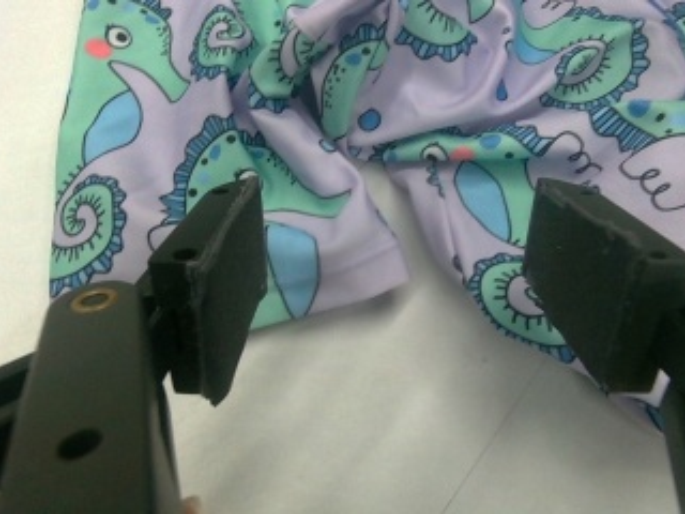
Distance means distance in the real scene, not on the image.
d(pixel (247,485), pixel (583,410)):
107 mm.
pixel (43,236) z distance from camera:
152 mm.
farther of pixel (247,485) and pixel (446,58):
Pixel (446,58).
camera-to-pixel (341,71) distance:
154 mm.
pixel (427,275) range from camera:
159 mm.
